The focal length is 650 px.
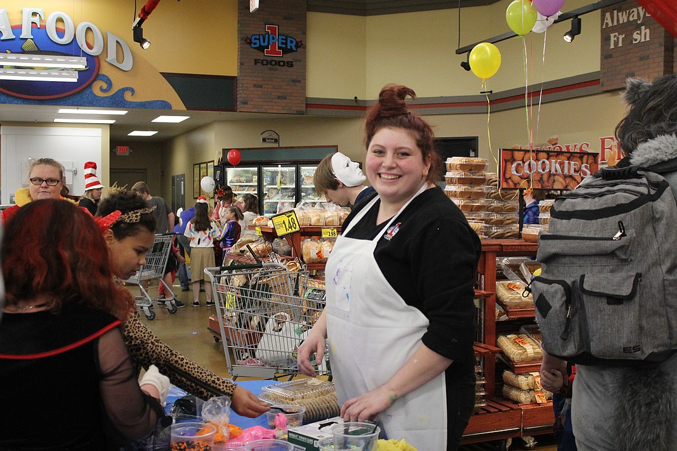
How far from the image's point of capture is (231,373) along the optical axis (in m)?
3.28

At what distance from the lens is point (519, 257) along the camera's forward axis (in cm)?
439

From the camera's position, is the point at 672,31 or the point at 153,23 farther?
the point at 153,23

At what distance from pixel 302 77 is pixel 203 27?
2.27m

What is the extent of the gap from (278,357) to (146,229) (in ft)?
4.87

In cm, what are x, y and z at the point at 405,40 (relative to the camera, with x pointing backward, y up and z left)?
(-1441, 411, -149)

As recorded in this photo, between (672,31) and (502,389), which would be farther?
(672,31)

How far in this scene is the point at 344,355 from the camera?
210cm

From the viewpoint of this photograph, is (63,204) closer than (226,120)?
Yes

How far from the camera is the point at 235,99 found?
13.5 metres

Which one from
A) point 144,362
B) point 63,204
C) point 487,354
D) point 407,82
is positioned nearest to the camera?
point 63,204

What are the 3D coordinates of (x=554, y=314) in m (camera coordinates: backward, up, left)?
(-1.81, -0.25, -0.60)

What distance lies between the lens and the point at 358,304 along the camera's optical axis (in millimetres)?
2015

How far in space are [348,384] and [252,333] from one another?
5.32ft

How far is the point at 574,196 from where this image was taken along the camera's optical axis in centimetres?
190

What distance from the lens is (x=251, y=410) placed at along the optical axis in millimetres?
2010

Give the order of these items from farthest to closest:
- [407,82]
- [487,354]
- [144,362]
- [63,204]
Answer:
[407,82], [487,354], [144,362], [63,204]

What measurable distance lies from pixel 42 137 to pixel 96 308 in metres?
13.7

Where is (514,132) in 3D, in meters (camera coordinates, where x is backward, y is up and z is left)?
(-13.02, 1.86, -3.52)

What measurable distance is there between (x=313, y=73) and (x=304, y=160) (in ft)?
6.27

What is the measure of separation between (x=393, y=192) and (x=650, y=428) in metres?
0.96

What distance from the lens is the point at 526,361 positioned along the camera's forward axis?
4115 millimetres

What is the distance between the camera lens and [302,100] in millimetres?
13956
